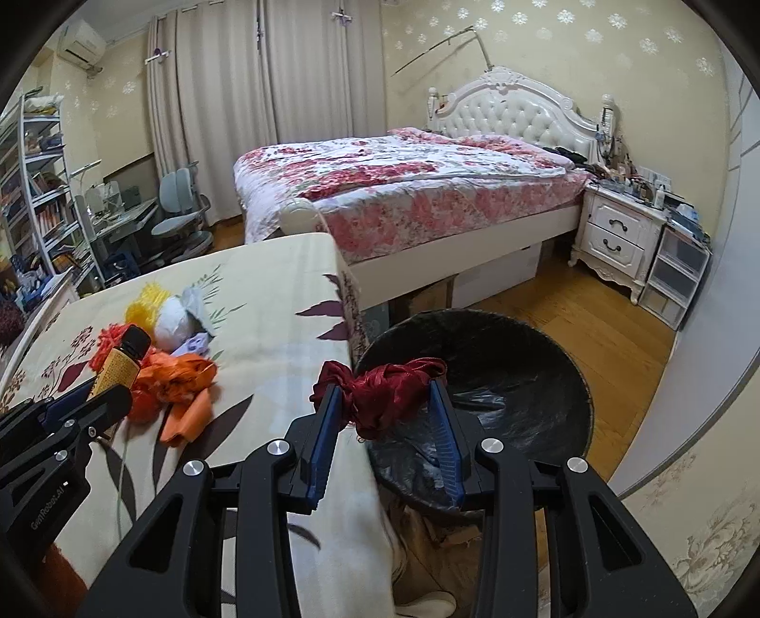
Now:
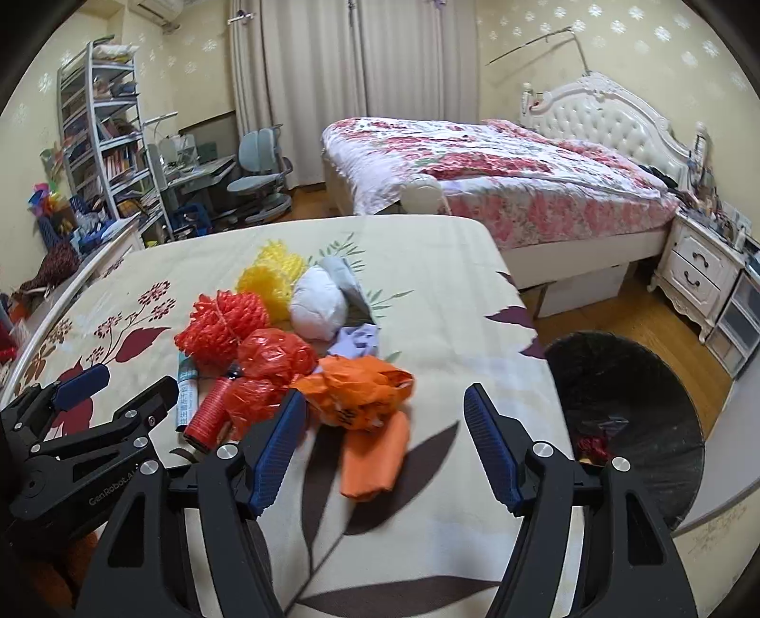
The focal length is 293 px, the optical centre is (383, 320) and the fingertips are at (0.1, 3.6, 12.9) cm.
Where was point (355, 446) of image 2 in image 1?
[176, 413]
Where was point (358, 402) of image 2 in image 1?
[166, 379]
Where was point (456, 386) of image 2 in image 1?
[256, 370]
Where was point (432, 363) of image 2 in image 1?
[243, 356]
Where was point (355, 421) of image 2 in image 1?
[170, 394]
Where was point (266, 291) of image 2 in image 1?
[141, 320]
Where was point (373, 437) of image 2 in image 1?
[187, 406]
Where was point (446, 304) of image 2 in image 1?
[268, 309]
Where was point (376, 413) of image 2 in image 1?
[187, 389]
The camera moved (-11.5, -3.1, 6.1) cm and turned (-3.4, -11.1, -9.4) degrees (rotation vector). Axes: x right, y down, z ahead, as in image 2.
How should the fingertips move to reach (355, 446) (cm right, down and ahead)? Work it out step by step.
Match in image 1: (176, 413)
Lens distortion: too large to triangulate
Depth ~ 14.4 cm
Right of the camera ~ -1.5 cm
Down from the camera ~ 6.7 cm
From the fingertips = (right, down, depth) - fingertips = (-1.5, 6.7, 14.4) - (0.1, 3.6, 12.9) = (-1.6, 3.1, 1.5) cm
Between the fingers? no
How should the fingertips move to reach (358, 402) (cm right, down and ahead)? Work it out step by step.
Match in image 1: (166, 379)
Lens distortion: too large to triangulate
Depth ~ 13.7 cm
Right of the camera ~ -1.2 cm
Down from the camera ~ 4.0 cm
From the fingertips = (right, down, depth) - fingertips = (-1.2, 4.0, 13.7) - (0.1, 3.6, 12.9) = (-1.3, 0.4, 0.8) cm
Between the fingers? maybe
